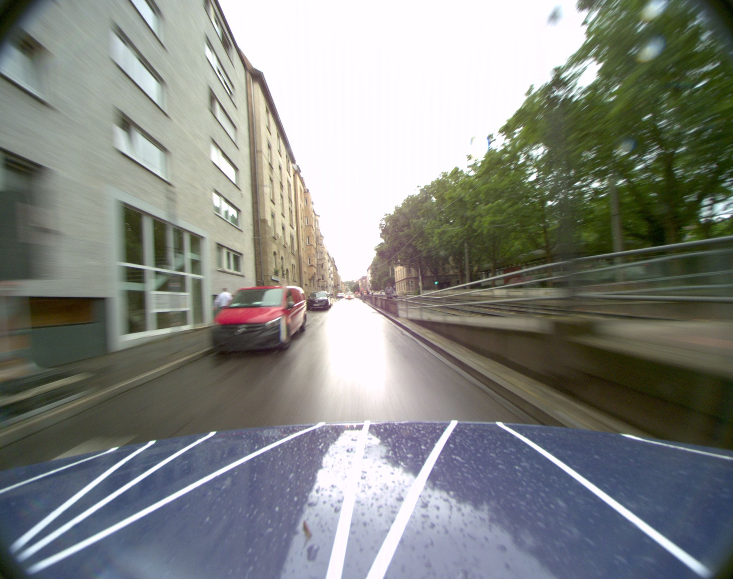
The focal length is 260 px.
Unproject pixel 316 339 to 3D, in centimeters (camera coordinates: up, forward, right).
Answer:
(-170, 925, -185)

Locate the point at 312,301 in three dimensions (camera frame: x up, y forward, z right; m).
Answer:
(-0.75, 22.11, -4.79)

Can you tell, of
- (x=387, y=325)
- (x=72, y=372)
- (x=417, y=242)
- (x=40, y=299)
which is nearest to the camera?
(x=40, y=299)

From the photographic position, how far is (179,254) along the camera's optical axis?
404 inches

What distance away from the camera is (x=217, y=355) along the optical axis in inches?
243

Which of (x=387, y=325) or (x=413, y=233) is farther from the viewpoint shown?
(x=413, y=233)

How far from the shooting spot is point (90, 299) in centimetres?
642

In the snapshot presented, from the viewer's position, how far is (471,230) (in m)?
29.2

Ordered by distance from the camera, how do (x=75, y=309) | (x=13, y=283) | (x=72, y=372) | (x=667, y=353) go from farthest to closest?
(x=75, y=309)
(x=72, y=372)
(x=13, y=283)
(x=667, y=353)

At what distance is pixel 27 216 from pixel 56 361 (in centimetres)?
415

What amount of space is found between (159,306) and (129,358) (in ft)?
8.00

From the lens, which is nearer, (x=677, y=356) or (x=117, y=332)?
(x=677, y=356)

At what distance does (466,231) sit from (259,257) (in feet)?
78.0

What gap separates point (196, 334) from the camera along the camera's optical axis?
10426mm

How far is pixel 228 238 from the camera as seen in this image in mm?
14119

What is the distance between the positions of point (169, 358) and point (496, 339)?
7.81 metres

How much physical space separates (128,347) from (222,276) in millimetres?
6277

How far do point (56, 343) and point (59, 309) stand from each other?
1.02 meters

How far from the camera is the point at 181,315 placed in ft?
37.1

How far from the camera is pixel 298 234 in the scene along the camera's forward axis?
36832 millimetres

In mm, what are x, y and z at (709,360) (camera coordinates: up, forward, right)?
(-705, 2656, 3523)

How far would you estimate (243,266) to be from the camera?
15.9m

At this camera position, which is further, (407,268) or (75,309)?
(407,268)
